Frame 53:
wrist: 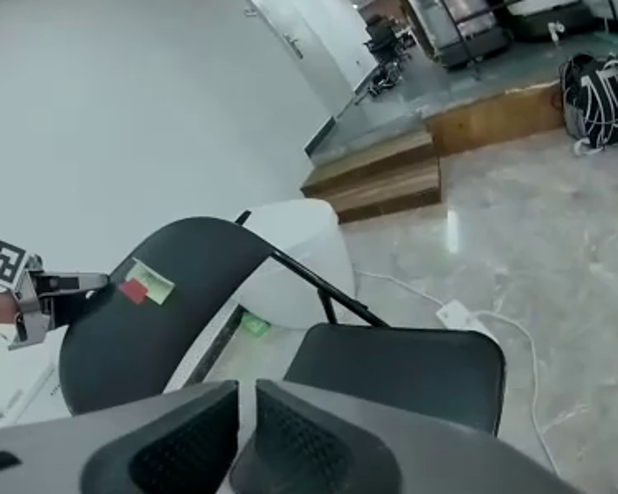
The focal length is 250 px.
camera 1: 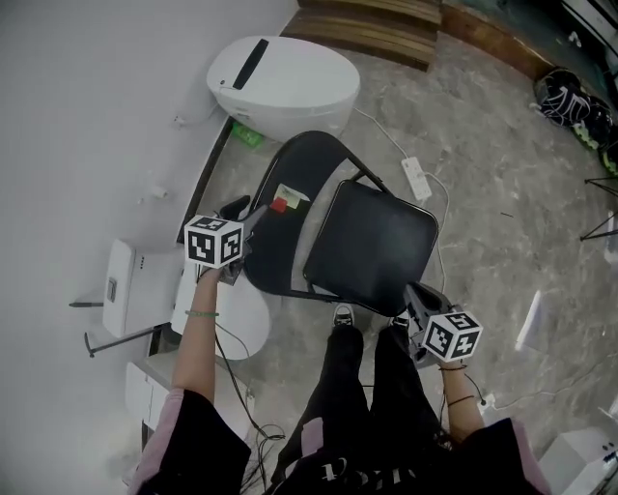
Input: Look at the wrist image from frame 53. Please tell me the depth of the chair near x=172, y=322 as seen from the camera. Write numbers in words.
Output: Thirty-four centimetres
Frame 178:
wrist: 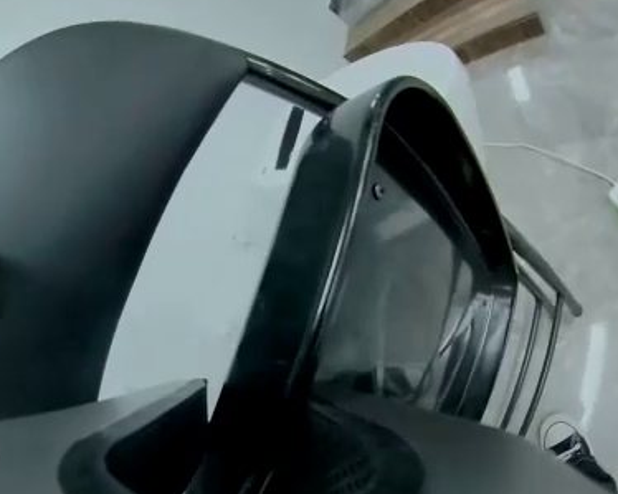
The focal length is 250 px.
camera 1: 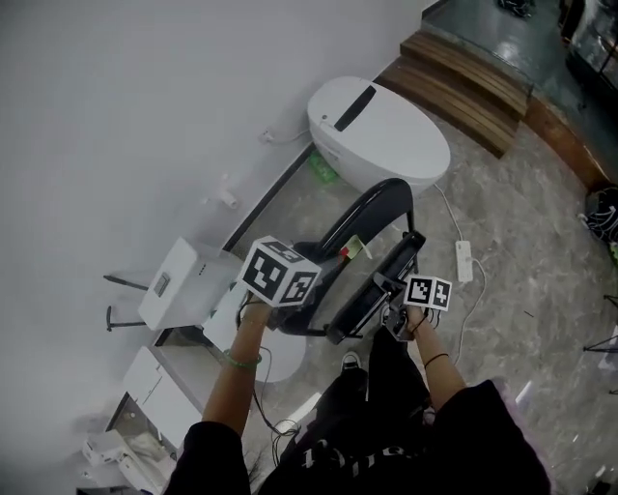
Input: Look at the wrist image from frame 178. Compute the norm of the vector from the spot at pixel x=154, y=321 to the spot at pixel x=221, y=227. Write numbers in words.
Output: Forty-four centimetres
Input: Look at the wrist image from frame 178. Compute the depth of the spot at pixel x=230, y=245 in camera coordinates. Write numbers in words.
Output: Ninety-three centimetres
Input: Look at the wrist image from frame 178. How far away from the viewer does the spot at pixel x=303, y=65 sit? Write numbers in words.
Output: One hundred twenty-one centimetres
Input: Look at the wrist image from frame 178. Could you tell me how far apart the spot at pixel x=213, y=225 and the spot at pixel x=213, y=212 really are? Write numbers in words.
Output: Five centimetres
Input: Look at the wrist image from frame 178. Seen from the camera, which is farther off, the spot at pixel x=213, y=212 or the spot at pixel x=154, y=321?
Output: The spot at pixel x=213, y=212
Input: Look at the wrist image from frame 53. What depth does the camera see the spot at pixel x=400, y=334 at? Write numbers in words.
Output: Forty-five centimetres
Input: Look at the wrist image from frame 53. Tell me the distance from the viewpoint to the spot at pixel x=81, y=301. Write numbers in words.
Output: Twenty-eight centimetres
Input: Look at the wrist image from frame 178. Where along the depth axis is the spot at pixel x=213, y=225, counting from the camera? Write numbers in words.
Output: Ninety centimetres
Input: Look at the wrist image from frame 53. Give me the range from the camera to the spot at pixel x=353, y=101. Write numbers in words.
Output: Three hundred thirty centimetres
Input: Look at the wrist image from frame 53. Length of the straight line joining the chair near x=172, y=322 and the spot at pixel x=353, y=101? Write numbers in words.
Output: Three hundred seventy-five centimetres
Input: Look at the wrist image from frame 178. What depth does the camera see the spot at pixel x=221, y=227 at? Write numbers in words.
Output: Ninety-two centimetres
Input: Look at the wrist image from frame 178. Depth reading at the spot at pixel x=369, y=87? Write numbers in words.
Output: Fifty-nine centimetres
